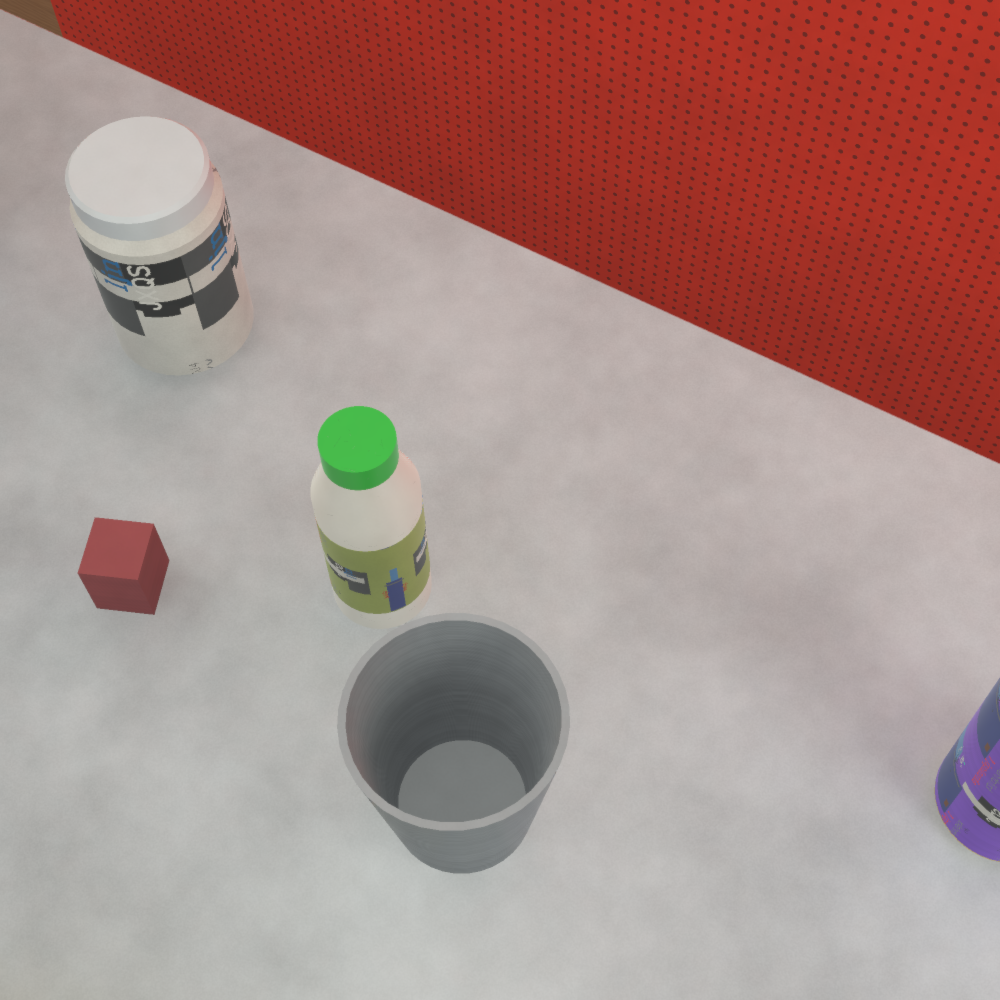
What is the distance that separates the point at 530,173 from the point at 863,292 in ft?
0.88

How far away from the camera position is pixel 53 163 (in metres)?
0.80

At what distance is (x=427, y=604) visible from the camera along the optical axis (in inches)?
25.91

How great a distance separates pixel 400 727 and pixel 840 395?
27.5cm

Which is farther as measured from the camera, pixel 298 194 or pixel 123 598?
pixel 298 194

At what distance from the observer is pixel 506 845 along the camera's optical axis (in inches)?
22.36

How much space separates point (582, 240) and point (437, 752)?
621 millimetres

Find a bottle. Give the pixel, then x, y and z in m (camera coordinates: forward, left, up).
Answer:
(370, 519), at (0.576, 0.050, -0.008)

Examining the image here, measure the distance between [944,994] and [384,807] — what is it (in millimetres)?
233

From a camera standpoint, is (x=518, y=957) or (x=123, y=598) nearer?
(x=518, y=957)

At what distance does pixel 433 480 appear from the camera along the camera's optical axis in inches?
27.21

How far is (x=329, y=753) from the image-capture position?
24.54 inches

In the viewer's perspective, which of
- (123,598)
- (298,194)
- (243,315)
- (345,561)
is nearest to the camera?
(345,561)

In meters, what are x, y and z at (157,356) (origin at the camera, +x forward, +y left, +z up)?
(0.704, 0.162, 0.068)

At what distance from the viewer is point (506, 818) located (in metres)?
0.51

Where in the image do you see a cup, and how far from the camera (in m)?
(455, 736), 0.618 m

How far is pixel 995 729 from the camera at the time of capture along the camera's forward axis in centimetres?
52.9

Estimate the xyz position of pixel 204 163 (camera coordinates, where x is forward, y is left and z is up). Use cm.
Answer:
(64.1, 12.8, 14.5)

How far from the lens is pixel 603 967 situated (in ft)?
1.89
